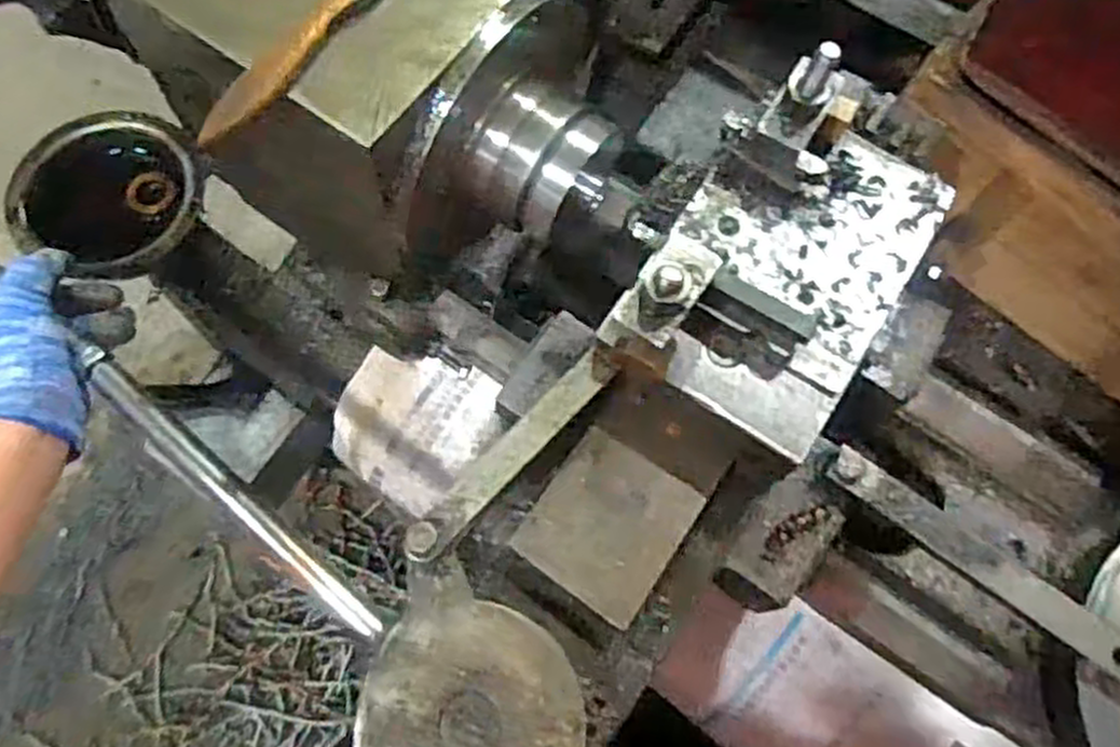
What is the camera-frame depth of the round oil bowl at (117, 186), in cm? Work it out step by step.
Opposite edges: (4, 196), (203, 196)
True size parallel to the image plane: about 14.3 cm
Size in the image = 203 - 4 = 199 px
Focal length: about 860 px
Depth = focal length * true size / size in the image = 860 * 14.3 / 199 = 61.8 cm
